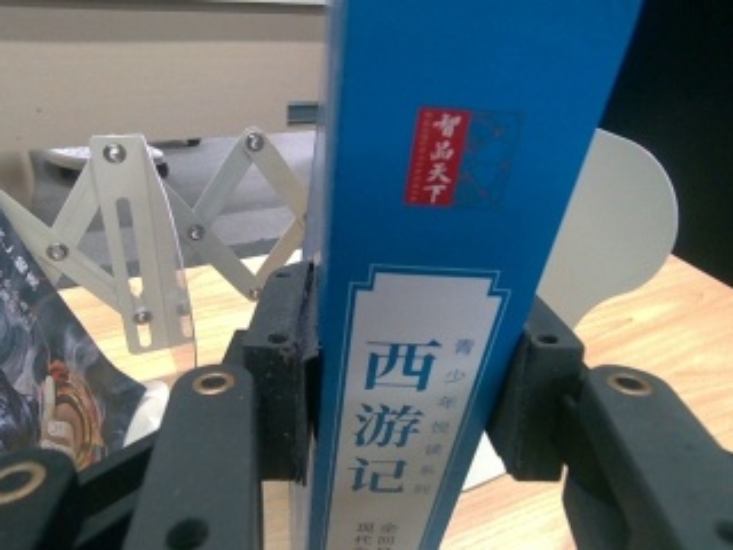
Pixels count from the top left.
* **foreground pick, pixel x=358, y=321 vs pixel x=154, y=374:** pixel x=358, y=321
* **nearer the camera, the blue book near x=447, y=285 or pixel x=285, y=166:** the blue book near x=447, y=285
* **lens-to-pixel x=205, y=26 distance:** 124 centimeters
